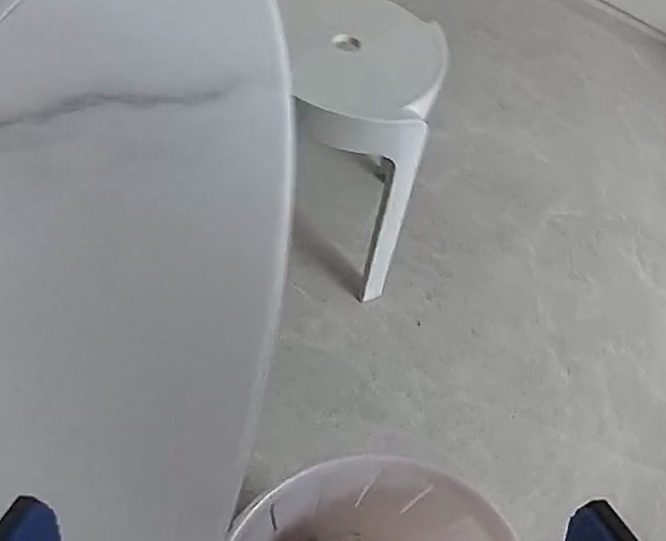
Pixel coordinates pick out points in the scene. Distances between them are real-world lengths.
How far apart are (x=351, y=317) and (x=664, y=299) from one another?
2.344ft

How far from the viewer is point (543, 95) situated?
1489 mm

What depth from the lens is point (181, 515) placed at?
213mm

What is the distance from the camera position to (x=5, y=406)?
21.9 cm

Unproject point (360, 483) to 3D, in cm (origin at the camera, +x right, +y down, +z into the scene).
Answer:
(2.3, 17.4, 49.5)

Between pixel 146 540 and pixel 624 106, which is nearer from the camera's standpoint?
pixel 146 540

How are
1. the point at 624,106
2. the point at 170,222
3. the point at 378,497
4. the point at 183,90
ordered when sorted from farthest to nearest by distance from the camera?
the point at 624,106 → the point at 378,497 → the point at 183,90 → the point at 170,222

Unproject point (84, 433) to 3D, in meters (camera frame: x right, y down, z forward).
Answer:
(-0.095, 0.061, 0.220)

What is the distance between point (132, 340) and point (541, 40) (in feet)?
5.443

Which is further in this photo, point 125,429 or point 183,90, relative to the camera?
point 183,90

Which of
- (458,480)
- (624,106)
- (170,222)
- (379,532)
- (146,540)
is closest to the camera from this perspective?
(146,540)

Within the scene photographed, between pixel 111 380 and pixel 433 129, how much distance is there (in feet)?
3.984

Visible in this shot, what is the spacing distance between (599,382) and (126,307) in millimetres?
1070

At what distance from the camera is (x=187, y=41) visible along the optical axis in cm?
32.8

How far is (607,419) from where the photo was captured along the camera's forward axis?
107.8cm

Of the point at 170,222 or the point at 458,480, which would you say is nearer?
the point at 170,222

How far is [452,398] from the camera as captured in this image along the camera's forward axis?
1047 mm

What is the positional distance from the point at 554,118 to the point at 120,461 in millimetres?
1452

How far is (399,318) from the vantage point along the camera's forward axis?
1.107m

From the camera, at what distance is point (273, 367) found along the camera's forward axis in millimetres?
1024

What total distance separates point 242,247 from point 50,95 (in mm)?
138

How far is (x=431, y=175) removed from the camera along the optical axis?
1.281m

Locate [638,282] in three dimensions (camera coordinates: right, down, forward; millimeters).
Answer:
(665, 13, 1254)
